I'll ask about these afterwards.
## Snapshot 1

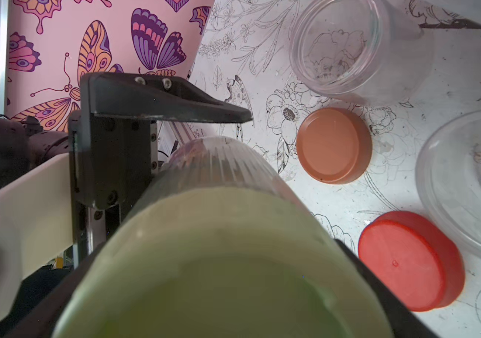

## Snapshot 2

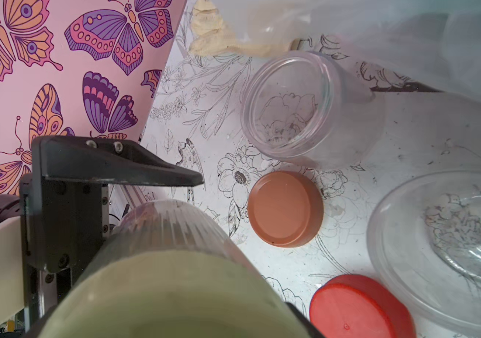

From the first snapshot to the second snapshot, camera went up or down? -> up
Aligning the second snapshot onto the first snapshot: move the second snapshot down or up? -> up
